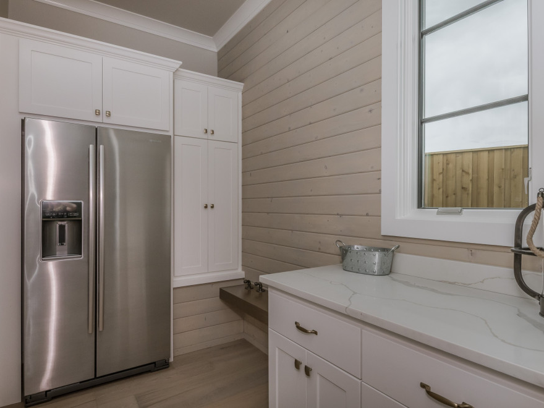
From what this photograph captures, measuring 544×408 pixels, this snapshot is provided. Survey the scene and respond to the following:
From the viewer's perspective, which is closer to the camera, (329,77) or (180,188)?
(329,77)

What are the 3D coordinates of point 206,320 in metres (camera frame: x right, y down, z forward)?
(-0.57, 1.02, 2.75)

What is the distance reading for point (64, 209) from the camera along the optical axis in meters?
2.04

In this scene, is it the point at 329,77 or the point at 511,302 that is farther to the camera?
the point at 329,77

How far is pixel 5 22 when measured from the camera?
194 cm

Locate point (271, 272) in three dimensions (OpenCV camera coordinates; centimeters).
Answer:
(-1, 55, 256)

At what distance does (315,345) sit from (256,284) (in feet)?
4.70

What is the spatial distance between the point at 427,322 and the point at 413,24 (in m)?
1.44

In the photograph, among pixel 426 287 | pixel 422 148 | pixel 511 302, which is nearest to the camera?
pixel 511 302

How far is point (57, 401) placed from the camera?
200cm

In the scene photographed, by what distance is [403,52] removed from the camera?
5.20 feet

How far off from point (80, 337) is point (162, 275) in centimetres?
63

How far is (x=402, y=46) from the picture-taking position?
1.58m

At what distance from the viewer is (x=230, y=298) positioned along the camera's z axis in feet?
8.47

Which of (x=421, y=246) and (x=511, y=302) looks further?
(x=421, y=246)

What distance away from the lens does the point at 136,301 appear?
2.28 metres

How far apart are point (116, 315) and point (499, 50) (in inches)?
104

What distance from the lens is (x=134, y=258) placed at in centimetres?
227

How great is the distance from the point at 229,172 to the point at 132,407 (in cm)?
188

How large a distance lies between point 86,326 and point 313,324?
1.67 meters

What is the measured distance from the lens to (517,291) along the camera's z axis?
3.82 ft

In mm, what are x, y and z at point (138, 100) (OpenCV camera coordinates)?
(-1012, -786, 2399)

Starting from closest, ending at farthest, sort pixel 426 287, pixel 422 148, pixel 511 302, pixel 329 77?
pixel 511 302, pixel 426 287, pixel 422 148, pixel 329 77
